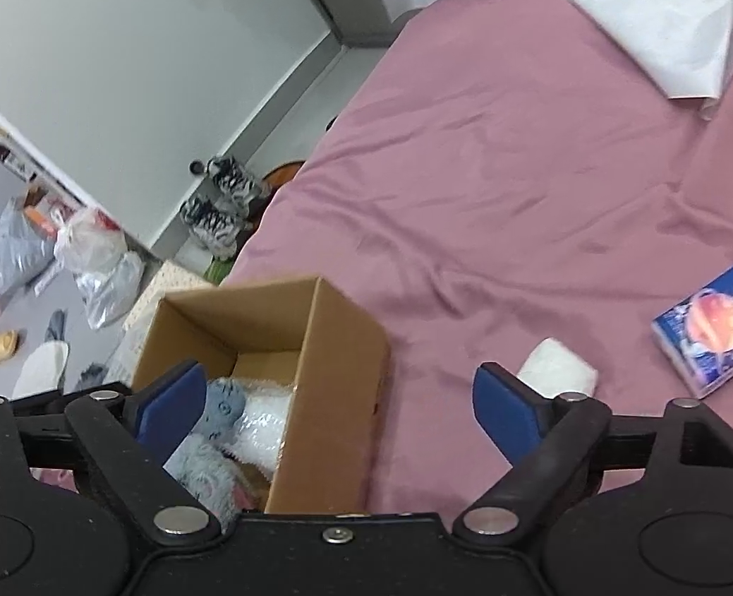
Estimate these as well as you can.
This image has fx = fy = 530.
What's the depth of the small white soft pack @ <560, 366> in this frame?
28 cm
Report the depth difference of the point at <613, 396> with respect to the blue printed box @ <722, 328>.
4 cm
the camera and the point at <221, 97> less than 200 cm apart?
Yes
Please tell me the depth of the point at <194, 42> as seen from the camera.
128 cm
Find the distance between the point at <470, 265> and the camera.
37 cm
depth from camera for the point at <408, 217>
43 cm
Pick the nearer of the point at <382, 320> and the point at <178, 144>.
The point at <382, 320>
